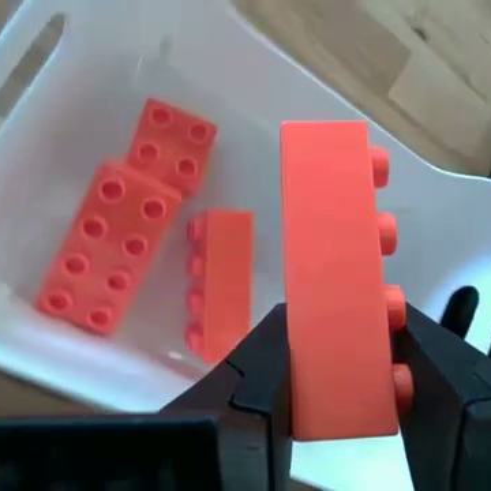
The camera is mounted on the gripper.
### Does a 6.6 centimetres opening suffice to grasp the orange studded block seen at <131, 203> across its width? Return JSON.
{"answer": true}

### How far does the orange studded block seen at <131, 203> extend at its longest (centimetres)? Return JSON.
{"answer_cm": 6.3}

